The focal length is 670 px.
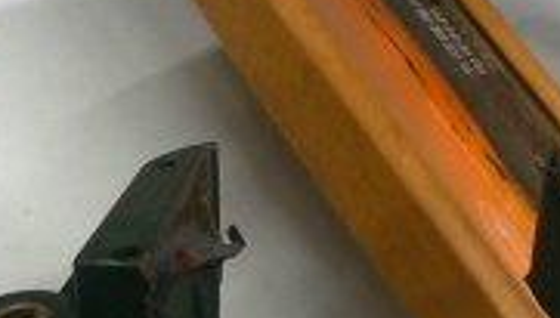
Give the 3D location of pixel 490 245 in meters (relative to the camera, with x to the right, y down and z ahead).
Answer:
(0.037, 0.015, 0.117)

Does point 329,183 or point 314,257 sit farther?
point 314,257

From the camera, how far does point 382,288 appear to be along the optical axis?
0.627 feet

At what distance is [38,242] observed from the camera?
0.573ft

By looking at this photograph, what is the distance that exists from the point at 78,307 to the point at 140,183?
2.3 cm

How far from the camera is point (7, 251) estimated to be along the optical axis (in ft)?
0.562

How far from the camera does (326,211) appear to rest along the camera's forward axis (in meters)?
0.203

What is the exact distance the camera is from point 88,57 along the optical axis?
0.708 feet

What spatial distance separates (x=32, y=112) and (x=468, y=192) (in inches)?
4.92

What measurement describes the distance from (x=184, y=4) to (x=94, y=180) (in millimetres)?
82

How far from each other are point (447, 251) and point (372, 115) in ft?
0.095

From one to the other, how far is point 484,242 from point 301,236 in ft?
0.275

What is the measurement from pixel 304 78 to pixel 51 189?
0.284ft

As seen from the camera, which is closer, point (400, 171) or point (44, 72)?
point (400, 171)

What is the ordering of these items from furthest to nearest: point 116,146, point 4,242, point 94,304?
point 116,146 > point 4,242 > point 94,304

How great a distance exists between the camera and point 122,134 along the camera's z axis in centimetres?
20.2

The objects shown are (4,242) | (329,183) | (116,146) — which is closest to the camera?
(329,183)

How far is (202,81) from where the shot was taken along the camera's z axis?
0.727ft

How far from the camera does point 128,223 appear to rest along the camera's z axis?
0.081 metres

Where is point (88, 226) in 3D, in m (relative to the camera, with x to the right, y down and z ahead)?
(-0.050, 0.018, 0.181)

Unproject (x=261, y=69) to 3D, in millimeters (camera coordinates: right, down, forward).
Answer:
(-4, -19, 145)

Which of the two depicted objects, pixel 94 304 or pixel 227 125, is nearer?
pixel 94 304

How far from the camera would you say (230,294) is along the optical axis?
7.03 inches
